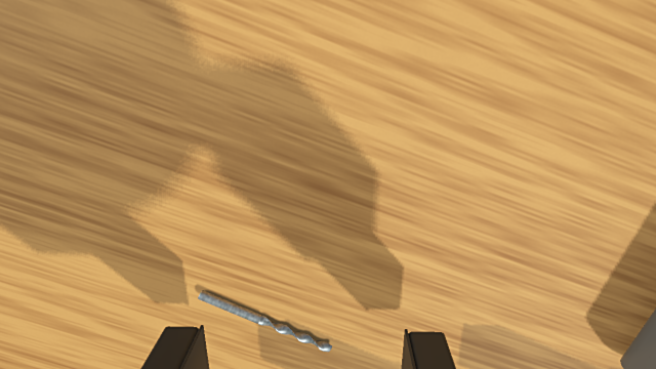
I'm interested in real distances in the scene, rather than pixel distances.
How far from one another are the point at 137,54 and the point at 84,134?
0.029 metres

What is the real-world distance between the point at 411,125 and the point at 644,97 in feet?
0.197

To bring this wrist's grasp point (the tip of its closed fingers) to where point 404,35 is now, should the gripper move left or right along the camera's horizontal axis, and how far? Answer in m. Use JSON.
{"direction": "right", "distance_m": 0.026}

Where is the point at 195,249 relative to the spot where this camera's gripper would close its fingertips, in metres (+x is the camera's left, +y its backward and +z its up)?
(0.035, -0.007, 0.029)

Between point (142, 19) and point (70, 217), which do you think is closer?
point (142, 19)

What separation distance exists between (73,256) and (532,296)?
5.82 inches

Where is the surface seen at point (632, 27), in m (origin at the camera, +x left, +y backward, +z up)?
(-0.075, -0.099, 0.039)

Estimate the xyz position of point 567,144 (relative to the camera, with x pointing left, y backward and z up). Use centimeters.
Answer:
(-6.5, -11.0, 1.1)

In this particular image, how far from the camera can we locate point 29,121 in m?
0.113

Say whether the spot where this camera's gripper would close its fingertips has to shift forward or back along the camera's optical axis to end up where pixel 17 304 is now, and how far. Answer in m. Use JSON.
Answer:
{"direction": "forward", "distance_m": 0.018}

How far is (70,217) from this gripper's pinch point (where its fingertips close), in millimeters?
83

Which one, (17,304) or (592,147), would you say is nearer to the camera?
(592,147)

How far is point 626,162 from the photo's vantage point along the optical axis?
0.111 meters

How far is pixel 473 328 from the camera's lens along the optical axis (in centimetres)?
13.4

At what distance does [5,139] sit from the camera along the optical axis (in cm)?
11.6

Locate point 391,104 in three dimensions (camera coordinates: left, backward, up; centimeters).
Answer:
(-1.7, -10.8, 2.2)

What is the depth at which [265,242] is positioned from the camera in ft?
0.409

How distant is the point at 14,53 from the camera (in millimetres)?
107

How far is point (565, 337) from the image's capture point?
134 millimetres

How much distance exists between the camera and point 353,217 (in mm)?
121

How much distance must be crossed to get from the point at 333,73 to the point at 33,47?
3.13 inches

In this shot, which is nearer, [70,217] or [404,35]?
[404,35]

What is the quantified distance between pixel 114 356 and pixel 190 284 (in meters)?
0.045

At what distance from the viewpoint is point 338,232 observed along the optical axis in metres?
0.122

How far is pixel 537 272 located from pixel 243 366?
10.4 cm
